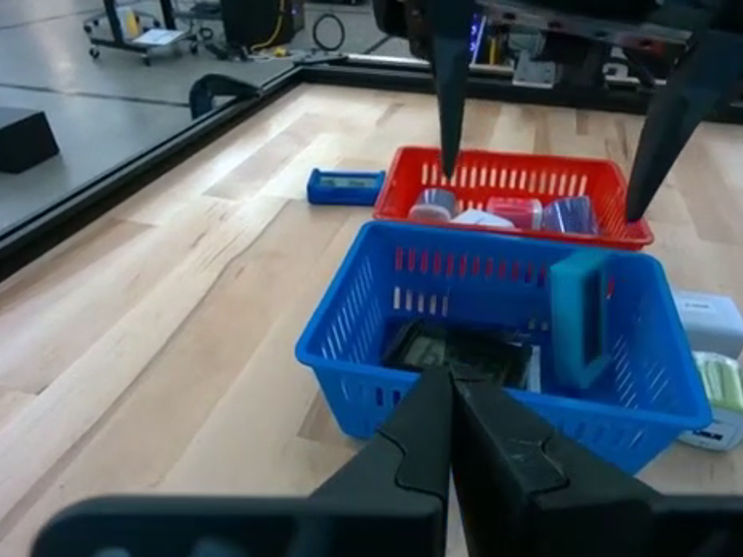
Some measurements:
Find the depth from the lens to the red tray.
366 mm.
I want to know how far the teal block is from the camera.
245 mm.
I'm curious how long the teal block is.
69 mm.
